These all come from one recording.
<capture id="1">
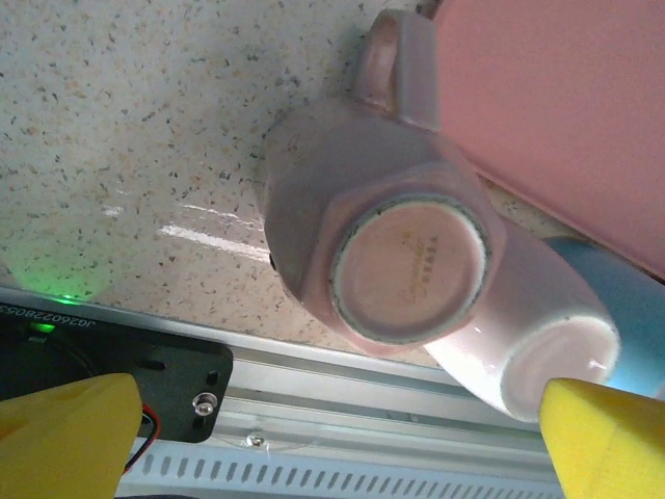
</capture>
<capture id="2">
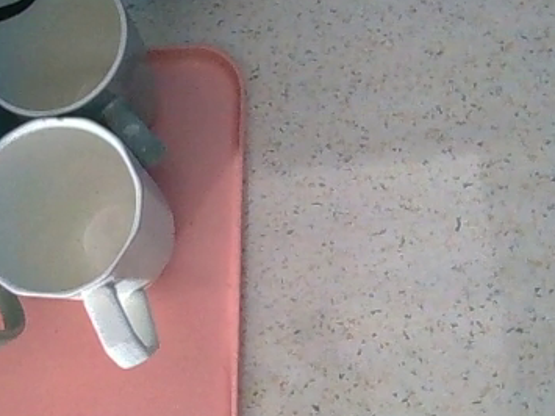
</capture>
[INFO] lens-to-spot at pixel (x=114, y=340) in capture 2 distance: 0.259 metres
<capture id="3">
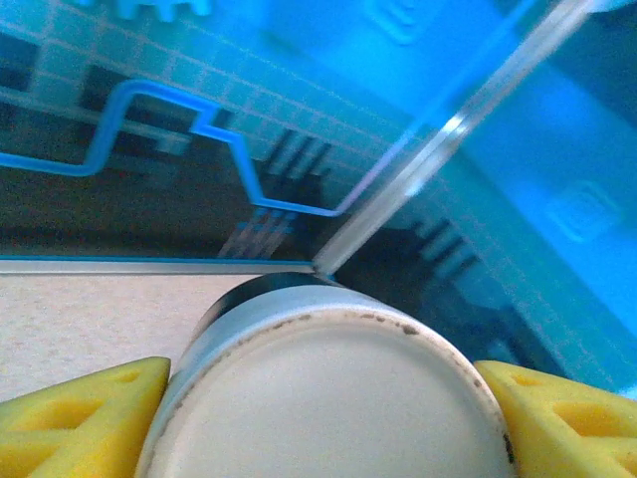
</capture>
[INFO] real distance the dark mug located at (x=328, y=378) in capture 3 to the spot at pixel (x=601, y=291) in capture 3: 0.658 metres
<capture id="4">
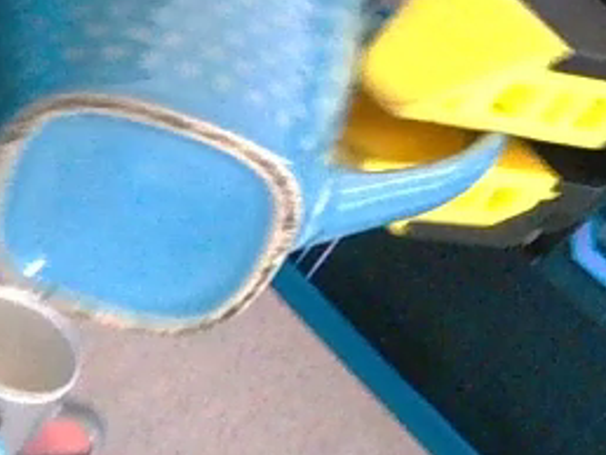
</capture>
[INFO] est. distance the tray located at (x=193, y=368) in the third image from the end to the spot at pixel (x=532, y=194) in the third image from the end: 0.218 metres
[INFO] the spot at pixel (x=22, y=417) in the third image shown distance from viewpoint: 0.066 metres
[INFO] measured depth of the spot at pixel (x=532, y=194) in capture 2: 0.368 metres
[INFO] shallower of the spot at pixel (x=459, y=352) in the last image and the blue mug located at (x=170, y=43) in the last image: the blue mug located at (x=170, y=43) in the last image
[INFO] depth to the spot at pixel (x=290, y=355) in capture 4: 0.845 metres
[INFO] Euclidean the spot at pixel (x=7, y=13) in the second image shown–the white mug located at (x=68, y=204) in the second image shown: 0.110 metres
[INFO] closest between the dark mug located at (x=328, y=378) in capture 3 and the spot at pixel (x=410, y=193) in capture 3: the dark mug located at (x=328, y=378) in capture 3
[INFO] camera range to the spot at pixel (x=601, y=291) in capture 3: 0.571 metres
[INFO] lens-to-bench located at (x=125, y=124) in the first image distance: 0.185 metres
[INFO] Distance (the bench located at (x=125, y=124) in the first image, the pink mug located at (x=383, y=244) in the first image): 0.146 metres
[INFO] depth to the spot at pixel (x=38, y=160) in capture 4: 0.132 metres
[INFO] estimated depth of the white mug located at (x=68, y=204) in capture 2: 0.333 metres
